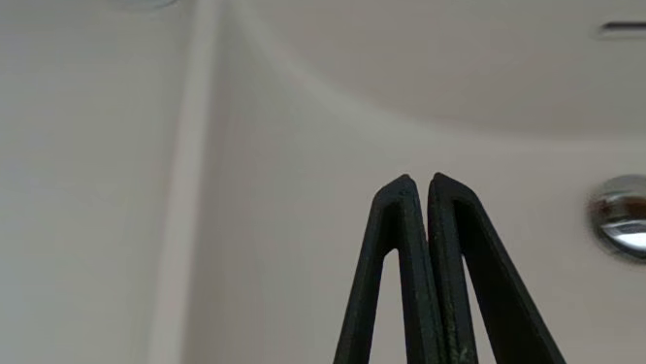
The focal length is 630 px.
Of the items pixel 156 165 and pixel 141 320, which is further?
pixel 156 165

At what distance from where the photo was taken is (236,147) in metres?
0.376

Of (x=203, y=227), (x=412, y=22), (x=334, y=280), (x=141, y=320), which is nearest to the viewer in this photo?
(x=203, y=227)

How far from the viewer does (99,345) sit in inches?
13.23

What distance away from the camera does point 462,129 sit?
1.631 feet

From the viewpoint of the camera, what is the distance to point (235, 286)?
12.85 inches

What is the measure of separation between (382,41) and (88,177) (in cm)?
22.1

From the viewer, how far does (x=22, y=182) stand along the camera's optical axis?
406 mm

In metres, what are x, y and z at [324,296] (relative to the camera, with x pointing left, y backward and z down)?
(-0.001, -0.386, 0.072)

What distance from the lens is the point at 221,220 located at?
32.7 centimetres

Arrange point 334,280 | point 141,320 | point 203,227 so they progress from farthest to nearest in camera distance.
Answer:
point 334,280 > point 141,320 > point 203,227

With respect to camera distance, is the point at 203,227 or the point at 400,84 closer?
the point at 203,227

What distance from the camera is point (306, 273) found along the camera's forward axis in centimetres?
39.3

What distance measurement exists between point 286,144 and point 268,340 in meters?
0.149

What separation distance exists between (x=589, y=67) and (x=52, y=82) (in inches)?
15.46

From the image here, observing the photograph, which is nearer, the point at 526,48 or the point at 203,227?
the point at 203,227

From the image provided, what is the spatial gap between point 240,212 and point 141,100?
14.4cm

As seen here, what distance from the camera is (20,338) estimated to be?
34.0cm

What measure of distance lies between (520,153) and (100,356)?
33.9 centimetres

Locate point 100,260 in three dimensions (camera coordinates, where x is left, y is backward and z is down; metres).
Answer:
(0.128, -0.368, 0.046)

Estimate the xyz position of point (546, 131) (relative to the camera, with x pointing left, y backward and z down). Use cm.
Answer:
(-18.1, -49.6, -4.0)

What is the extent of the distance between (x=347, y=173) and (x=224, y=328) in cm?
18.8

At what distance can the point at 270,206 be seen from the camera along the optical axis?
1.303ft
